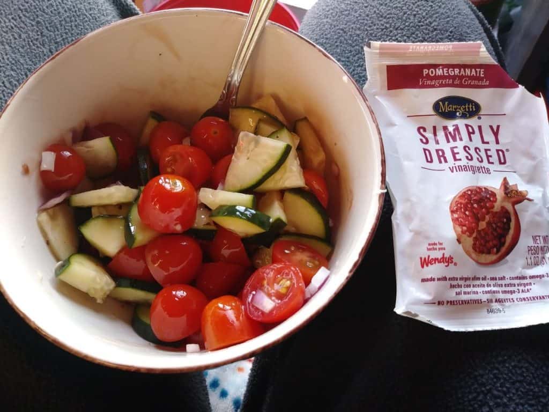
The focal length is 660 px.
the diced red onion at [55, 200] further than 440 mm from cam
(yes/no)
no
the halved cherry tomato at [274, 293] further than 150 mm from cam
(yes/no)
yes
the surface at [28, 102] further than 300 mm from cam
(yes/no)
no
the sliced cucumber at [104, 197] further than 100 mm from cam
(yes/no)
yes
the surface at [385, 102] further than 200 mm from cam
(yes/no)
yes
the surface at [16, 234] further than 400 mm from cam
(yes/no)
no
